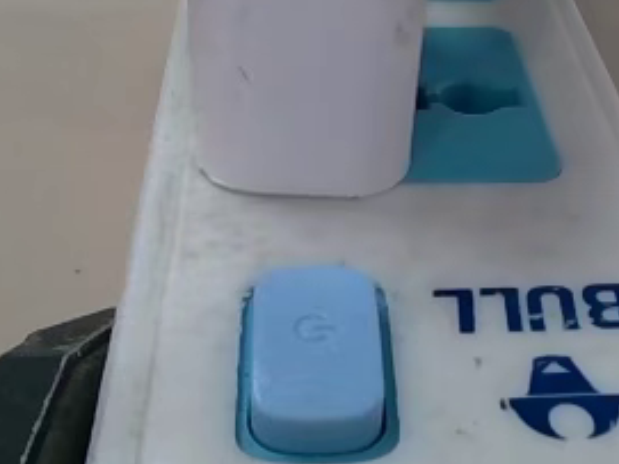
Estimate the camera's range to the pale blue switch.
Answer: About 7.3 cm
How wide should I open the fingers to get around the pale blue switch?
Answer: About 1.1 cm
